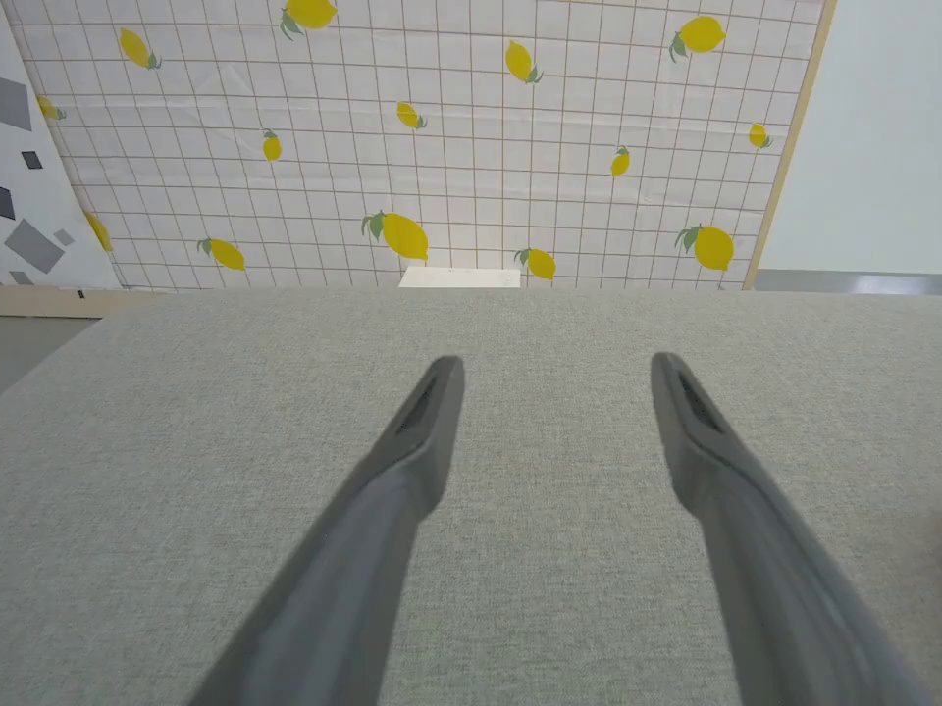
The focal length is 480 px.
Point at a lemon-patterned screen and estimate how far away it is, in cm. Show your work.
Pixel: (425, 148)
Opposite edges: (57, 145), (786, 145)
Apparent span = 786 - 57 = 729 px
Physical span: about 123.9 cm
Depth = focal length * physical span / apparent span = 480 * 123.9 / 729 = 81.6 cm
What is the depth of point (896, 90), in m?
0.940
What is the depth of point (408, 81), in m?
0.744
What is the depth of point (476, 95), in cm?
75.9
